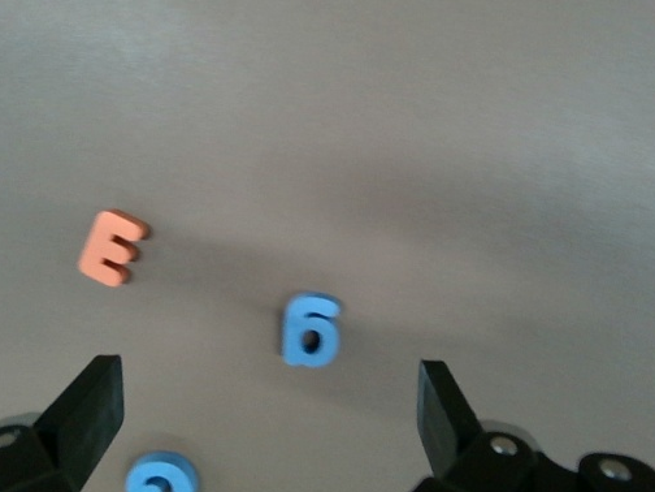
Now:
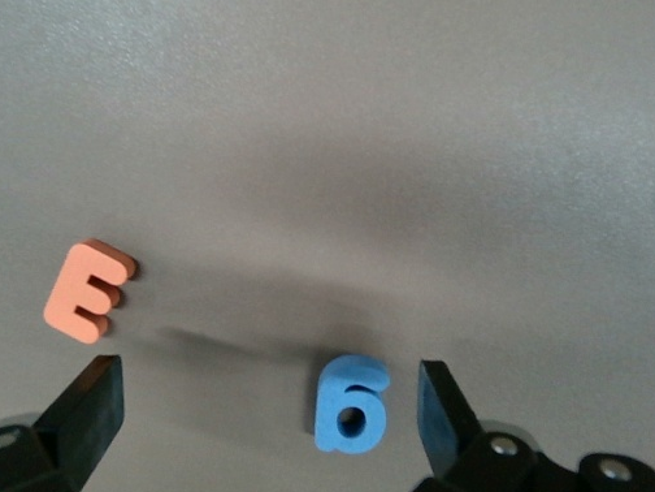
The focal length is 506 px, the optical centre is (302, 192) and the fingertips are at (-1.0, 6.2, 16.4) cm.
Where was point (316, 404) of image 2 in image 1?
[284, 329]
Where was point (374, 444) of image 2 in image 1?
[330, 359]
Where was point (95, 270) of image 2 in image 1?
[117, 231]
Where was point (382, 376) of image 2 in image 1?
[334, 306]
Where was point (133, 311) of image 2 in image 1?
[147, 263]
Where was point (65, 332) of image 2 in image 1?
[94, 278]
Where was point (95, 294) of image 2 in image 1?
[117, 249]
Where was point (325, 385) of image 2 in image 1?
[290, 314]
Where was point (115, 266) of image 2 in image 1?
[132, 228]
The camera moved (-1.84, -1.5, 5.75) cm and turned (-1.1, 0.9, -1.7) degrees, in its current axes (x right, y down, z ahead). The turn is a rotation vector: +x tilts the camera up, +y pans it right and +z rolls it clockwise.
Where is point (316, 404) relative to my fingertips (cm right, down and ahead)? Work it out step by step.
Match in image 1: (284, 329)
Lens distortion: small
Without the rotation = (284, 329) rotated by (1.1, -0.9, 1.7) degrees = (272, 318)
Disparity in y = 318 - 404 = -86 px
Pixels from centre = 318 - 192 = 126 px
Depth = (focal length · move down - pixels from centre · move ahead) / disparity = (506 · (-1.5) - 126 · 5.75) / (-86) = (-759 - 724.5) / (-86) = -1483.5 / (-86) = 17.2 cm
Right of the camera = (x - centre x) · depth / focal length = (316 - 302) · 17.2 / 506 = 0.5 cm
Down from the camera = (y - centre y) · depth / focal length = (404 - 192) · 17.2 / 506 = 7.2 cm
From the fingertips = (right, down, depth) - fingertips = (0.5, 7.2, 17.2) - (-1.0, 6.2, 16.4) = (1.5, 1.0, 0.8) cm
Would closing now pinch that exact spot? maybe
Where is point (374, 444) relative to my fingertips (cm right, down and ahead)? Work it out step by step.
Match in image 1: (330, 359)
Lens distortion: small
Without the rotation = (330, 359) rotated by (1.1, -0.9, 1.7) degrees = (317, 349)
Disparity in y = 349 - 444 = -95 px
Pixels from centre = 349 - 192 = 157 px
Depth = (focal length · move down - pixels from centre · move ahead) / disparity = (506 · (-1.5) - 157 · 5.75) / (-95) = (-759 - 902.75) / (-95) = -1661.75 / (-95) = 17.5 cm
Right of the camera = (x - centre x) · depth / focal length = (374 - 302) · 17.5 / 506 = 2.5 cm
Down from the camera = (y - centre y) · depth / focal length = (444 - 192) · 17.5 / 506 = 8.7 cm
From the fingertips = (right, down, depth) - fingertips = (2.5, 8.7, 17.5) - (-1.0, 6.2, 16.4) = (3.5, 2.5, 1.1) cm
Would closing now pinch that exact spot? no
